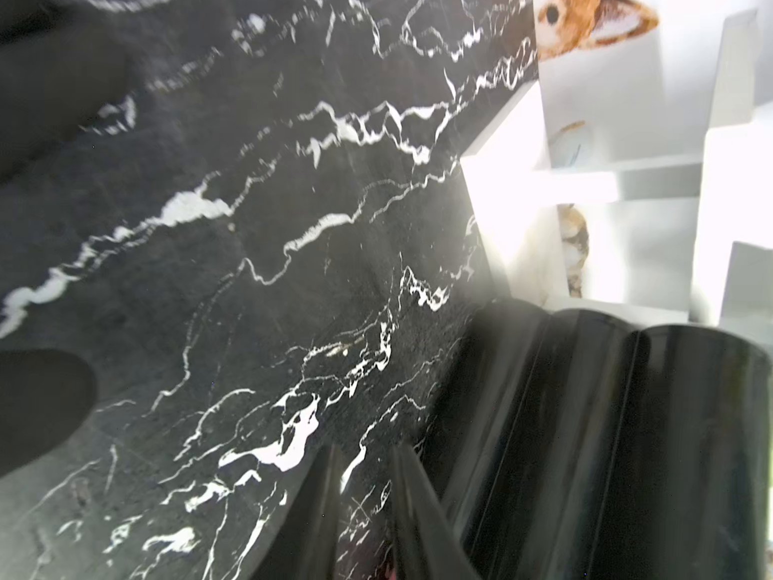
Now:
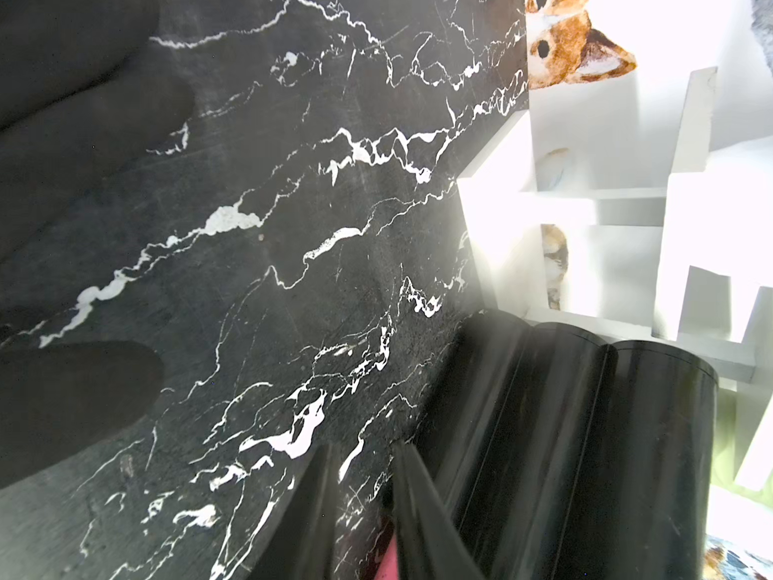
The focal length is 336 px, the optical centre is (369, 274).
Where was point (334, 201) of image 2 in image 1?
[318, 185]
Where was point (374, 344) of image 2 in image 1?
[373, 342]
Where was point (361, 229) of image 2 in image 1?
[351, 215]
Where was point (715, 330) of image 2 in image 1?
[762, 313]
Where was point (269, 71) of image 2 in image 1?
[230, 37]
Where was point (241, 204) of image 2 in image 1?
[205, 190]
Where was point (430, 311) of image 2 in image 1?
[436, 304]
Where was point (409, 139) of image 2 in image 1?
[402, 114]
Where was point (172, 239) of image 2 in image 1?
[121, 231]
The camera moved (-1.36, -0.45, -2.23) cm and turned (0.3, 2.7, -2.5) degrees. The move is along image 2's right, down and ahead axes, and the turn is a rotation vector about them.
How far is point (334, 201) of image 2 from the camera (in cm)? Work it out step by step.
Same point in image 1: (318, 185)
Lens distortion: small
Without the rotation = (318, 185) rotated by (-0.3, -2.7, 2.5) degrees = (306, 184)
Parallax in x = 306 - 334 = -28 px
Pixels from centre = 306 - 369 = -63 px
Depth = (focal length × move right - pixels from centre × move ahead) / parallax = (336 × (-1.36) - (-63) × (-2.23)) / (-28) = (-456.96 - 140.49) / (-28) = -597.45 / (-28) = 21.3 cm
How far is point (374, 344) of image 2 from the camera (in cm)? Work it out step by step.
Same point in image 1: (373, 342)
Lens distortion: small
Without the rotation = (373, 342) rotated by (-0.3, -2.7, 2.5) degrees = (354, 344)
Parallax in x = 354 - 374 = -20 px
Pixels from centre = 354 - 369 = -15 px
Depth = (focal length × move right - pixels from centre × move ahead) / parallax = (336 × (-1.36) - (-15) × (-2.23)) / (-20) = (-456.96 - 33.45) / (-20) = -490.41 / (-20) = 24.5 cm
